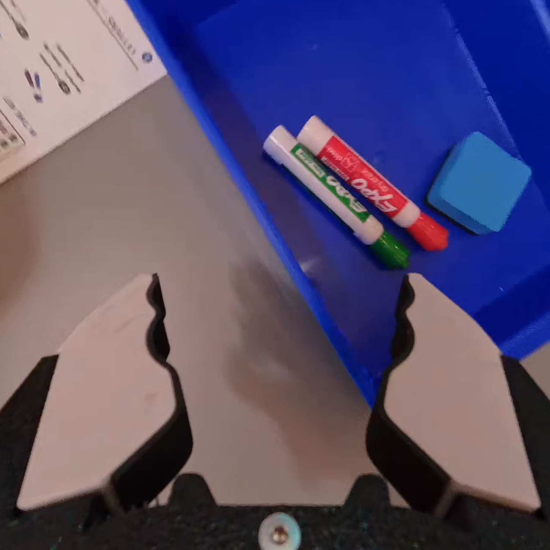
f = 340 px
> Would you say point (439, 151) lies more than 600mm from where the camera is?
No.
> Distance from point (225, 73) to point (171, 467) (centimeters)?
About 23.7cm.
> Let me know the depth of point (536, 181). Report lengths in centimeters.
About 25.0cm.
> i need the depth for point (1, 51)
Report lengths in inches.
About 8.8in.
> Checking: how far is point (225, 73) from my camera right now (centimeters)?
About 23.5cm.
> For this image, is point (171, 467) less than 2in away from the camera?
No.
